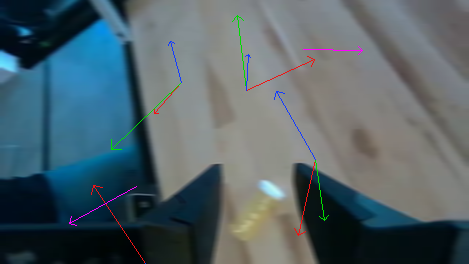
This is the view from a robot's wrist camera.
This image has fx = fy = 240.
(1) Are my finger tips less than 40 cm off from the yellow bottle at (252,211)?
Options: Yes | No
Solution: Yes
